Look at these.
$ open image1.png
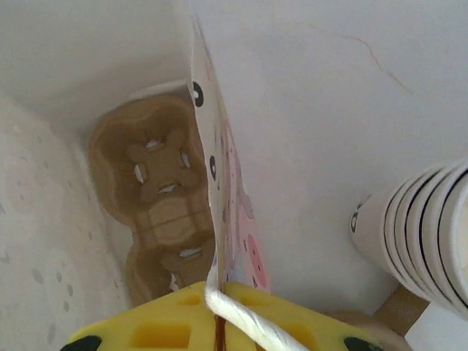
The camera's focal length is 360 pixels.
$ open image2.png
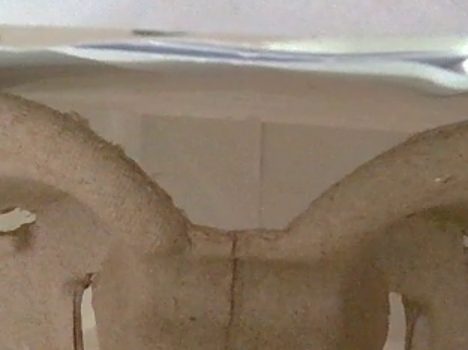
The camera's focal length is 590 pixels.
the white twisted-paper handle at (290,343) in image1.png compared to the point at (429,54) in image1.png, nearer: the white twisted-paper handle at (290,343) in image1.png
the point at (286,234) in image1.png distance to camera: 34 cm
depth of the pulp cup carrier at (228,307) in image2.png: 8 cm
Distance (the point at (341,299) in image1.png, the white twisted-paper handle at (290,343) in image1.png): 29 cm
